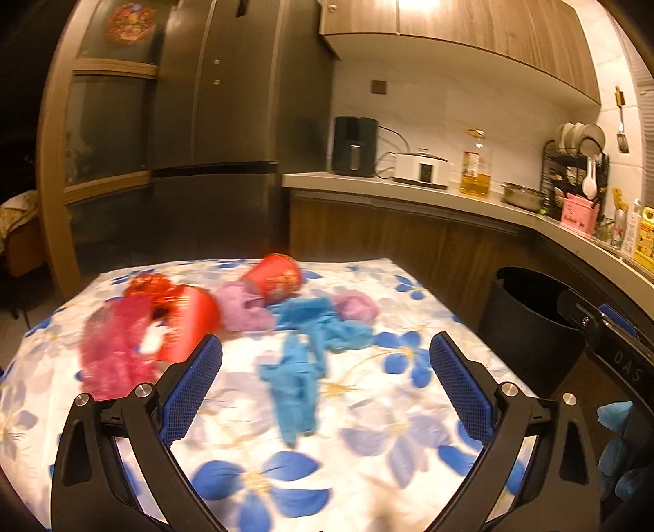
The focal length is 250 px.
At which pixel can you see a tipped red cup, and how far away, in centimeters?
(274, 278), 34.8 centimeters

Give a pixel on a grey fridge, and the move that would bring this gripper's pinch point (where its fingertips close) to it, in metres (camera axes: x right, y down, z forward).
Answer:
(213, 122), offset (-0.429, -0.592, 0.655)

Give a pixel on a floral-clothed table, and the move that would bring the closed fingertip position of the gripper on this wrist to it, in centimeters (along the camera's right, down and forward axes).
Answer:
(388,433), offset (5.7, 11.2, 5.4)

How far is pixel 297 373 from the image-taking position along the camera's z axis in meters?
0.21

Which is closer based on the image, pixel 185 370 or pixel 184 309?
pixel 185 370

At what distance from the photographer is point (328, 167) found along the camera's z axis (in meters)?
1.40

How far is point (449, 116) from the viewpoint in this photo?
1092mm

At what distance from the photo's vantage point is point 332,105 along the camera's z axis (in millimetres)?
1253

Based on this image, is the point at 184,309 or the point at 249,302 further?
the point at 249,302

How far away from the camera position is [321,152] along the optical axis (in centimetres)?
126.2

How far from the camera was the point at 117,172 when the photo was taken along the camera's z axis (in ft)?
2.84

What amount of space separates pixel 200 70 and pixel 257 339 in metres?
1.08

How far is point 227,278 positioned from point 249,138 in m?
0.59

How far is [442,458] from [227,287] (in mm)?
296

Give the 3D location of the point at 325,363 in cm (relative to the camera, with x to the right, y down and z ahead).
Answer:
(0.0, 9.9, 24.9)

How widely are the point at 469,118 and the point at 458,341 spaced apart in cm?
134.2

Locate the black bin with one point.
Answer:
(522,348)

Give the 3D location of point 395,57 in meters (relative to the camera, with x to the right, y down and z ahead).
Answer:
(0.388, -1.168, 0.998)

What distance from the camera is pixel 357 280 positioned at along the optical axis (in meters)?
0.50

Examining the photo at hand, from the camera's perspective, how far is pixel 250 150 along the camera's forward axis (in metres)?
0.79

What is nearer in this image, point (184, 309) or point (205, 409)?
point (205, 409)
